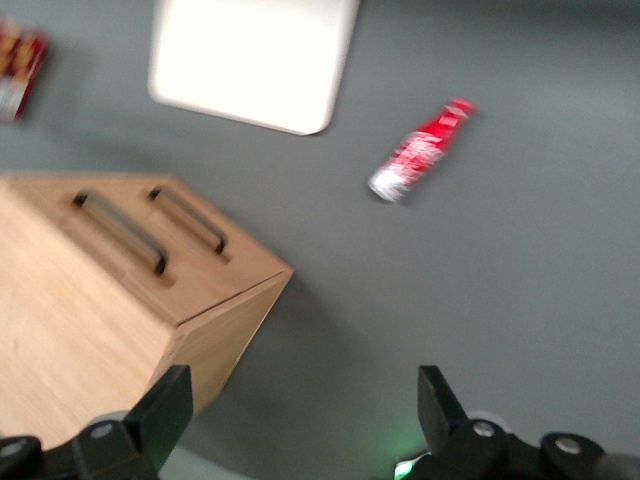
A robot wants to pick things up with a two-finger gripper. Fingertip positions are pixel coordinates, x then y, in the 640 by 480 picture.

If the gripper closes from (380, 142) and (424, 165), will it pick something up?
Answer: No

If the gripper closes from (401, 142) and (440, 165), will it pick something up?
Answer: Yes

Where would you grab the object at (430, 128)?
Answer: [[407, 136], [439, 166]]

